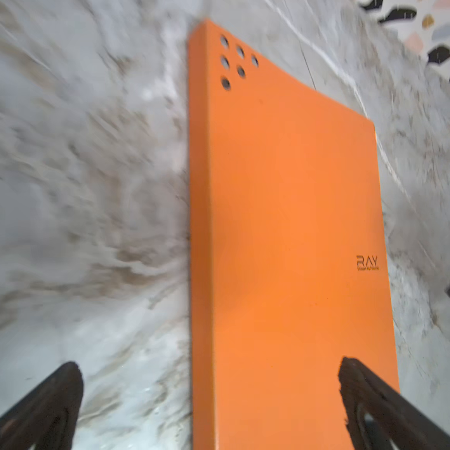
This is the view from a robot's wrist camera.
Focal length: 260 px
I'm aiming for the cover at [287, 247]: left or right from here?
Right
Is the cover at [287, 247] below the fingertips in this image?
No
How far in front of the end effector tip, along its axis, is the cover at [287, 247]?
Roughly 0.098 m
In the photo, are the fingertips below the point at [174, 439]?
No
